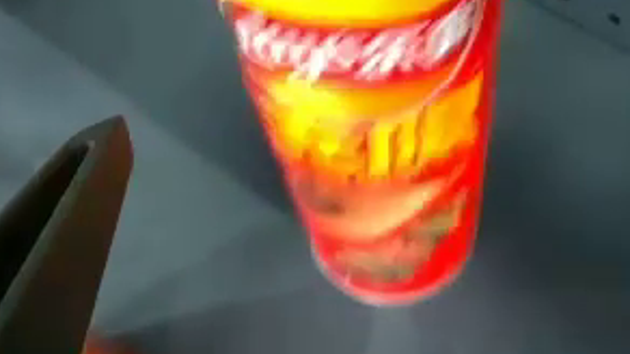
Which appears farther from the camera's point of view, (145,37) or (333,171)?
(145,37)

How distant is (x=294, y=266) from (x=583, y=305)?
11.2 cm

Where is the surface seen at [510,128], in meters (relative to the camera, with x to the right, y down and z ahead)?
(0.083, -0.021, 0.303)

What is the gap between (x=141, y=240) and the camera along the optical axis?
0.30 metres

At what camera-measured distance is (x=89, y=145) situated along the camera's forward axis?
11.3 cm

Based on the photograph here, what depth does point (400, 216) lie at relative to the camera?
0.661 ft

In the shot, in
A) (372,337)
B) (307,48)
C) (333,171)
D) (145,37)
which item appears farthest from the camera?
(145,37)

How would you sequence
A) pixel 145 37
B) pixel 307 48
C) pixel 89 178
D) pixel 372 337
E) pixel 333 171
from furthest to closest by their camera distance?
pixel 145 37, pixel 372 337, pixel 333 171, pixel 307 48, pixel 89 178

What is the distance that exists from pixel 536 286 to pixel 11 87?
0.26 metres

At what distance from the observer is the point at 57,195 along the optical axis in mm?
103

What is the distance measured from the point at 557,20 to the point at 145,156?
0.20 m

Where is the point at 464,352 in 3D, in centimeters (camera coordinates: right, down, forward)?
(5.6, 6.5, 26.4)

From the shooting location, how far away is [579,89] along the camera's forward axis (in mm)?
307

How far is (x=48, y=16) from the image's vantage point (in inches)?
14.71

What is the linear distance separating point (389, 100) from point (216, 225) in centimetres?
16.7

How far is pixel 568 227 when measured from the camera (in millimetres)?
281

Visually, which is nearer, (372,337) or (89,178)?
(89,178)

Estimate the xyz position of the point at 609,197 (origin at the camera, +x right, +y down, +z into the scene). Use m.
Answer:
(0.118, 0.008, 0.284)

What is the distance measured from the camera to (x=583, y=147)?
29.5cm

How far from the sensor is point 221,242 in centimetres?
29.9

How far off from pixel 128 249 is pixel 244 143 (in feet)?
0.22

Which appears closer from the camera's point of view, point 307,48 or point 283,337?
point 307,48

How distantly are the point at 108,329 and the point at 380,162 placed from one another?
16.3 cm
